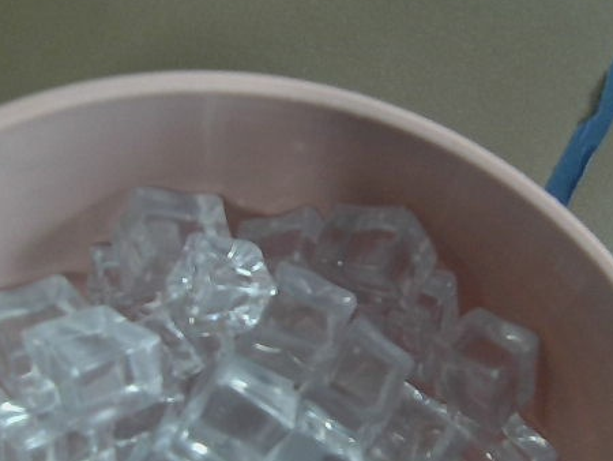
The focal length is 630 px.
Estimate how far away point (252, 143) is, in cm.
13.3
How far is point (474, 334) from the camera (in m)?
0.171
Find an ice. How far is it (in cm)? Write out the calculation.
Pixel: (285, 236)
Endpoints: (276, 215), (286, 259)
Size in the image = √((286 − 276)² + (259 − 215)²) = 45 px
Actual size ≈ 1.3 cm
Depth = focal length × actual size / size in the image = 630 × 1.3 / 45 = 18.2 cm
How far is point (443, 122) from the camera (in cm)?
20.6
